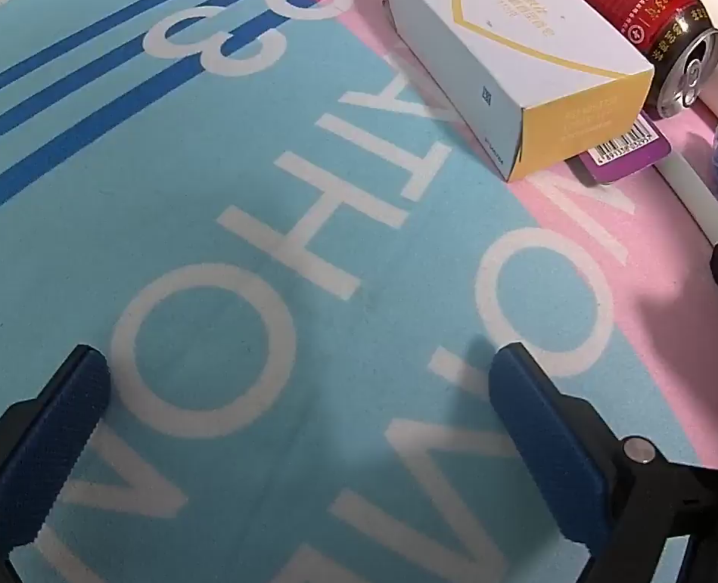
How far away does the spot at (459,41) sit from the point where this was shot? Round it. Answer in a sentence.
Seen from the camera, the spot at (459,41) lies at a depth of 13 cm.
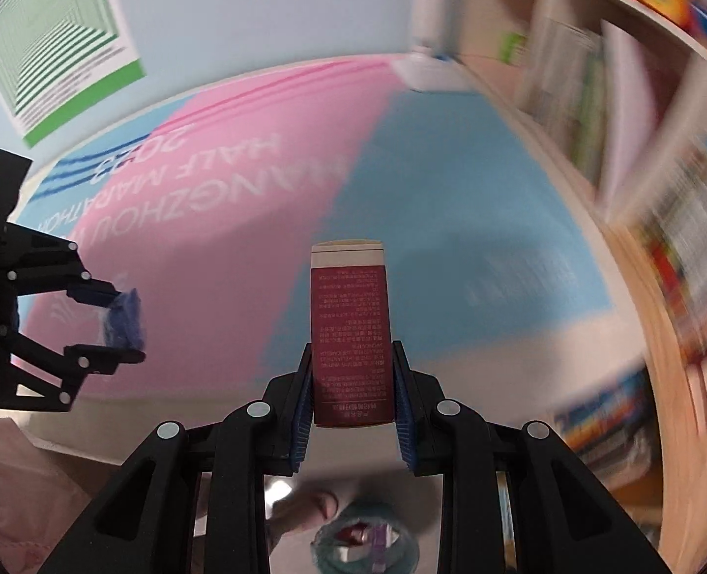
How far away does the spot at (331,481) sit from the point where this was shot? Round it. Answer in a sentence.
Seen from the camera, the spot at (331,481) lies at a depth of 19 cm.
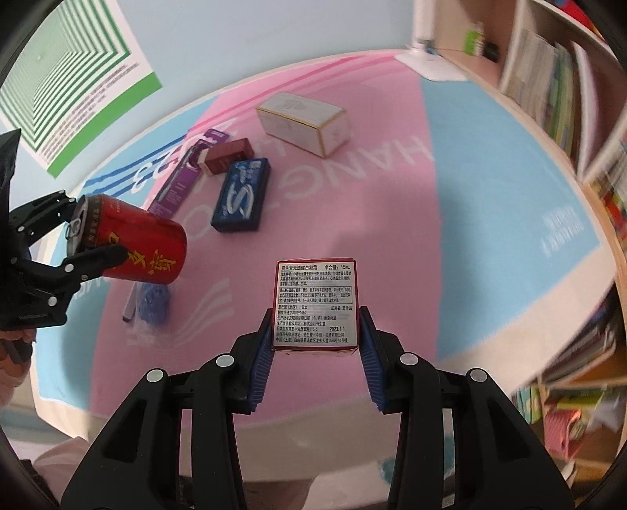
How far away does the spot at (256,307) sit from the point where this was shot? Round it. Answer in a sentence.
Seen from the camera, the spot at (256,307) lies at a depth of 21 cm.
